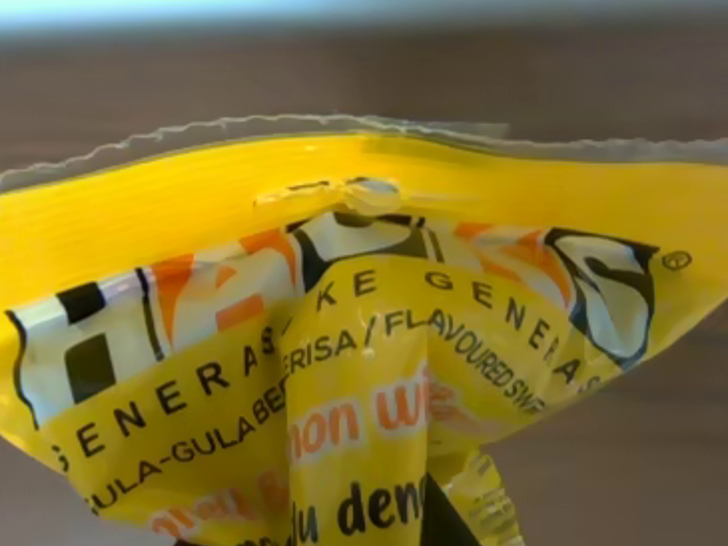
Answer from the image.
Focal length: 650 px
[INFO] distance point (80, 441) to point (689, 28) (inches): 10.4
[INFO] depth of point (80, 441) (inches): 2.9
[INFO] depth at point (114, 417) (inches): 2.9
[INFO] point (689, 28) camera depth (inches): 10.0
[INFO] lens-to-point (290, 62) distance (inches): 9.4
[INFO] point (114, 417) ↔ point (485, 258) distance (inches): 1.9
[INFO] foreground pick, point (286, 46) vs point (485, 258): point (485, 258)
